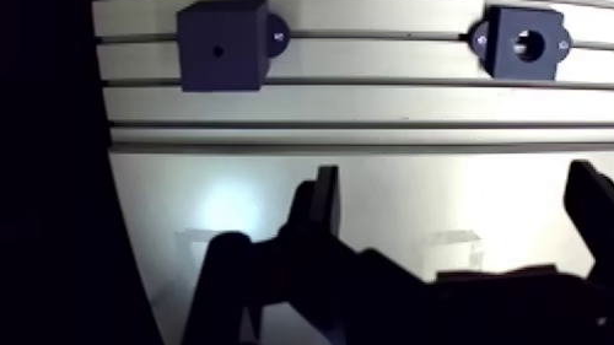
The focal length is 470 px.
1. How much is the width of the housing?
7.7 cm
2. Give the depth of the housing relative to the camera.
47.7 cm
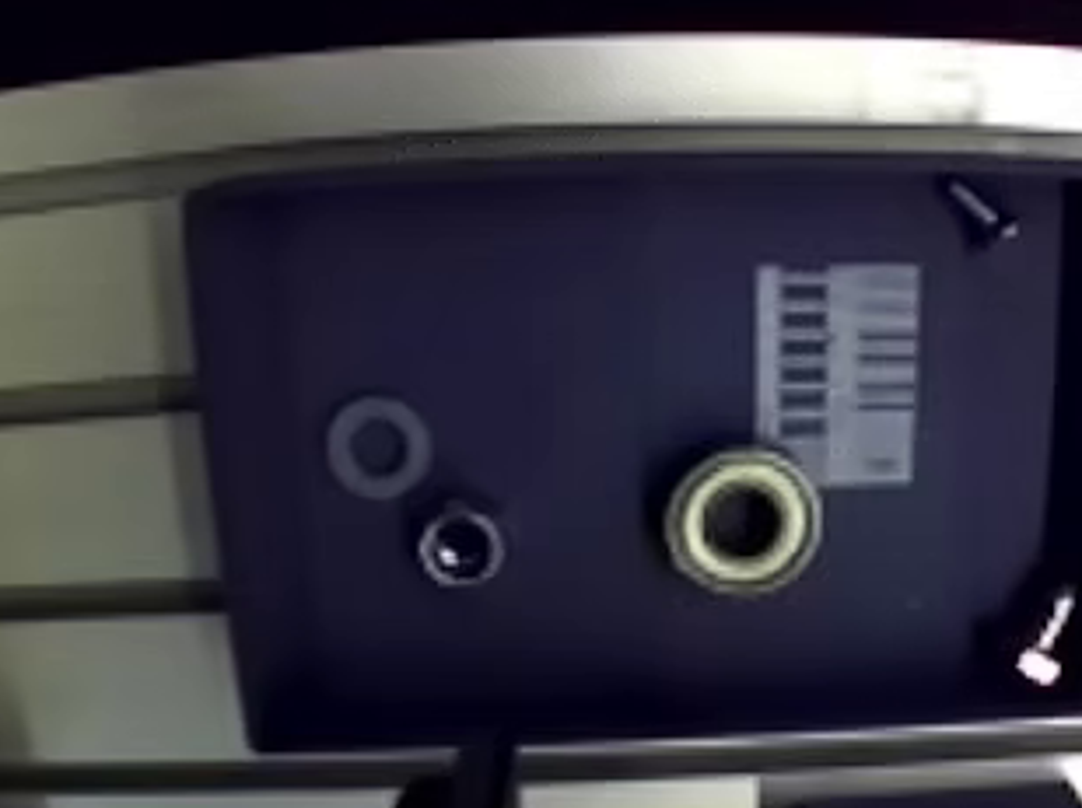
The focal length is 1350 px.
3. How much is the width of the thin washer?
2.3 cm
4. Give the depth of the shallow dark tray relative to the camera.
28.1 cm
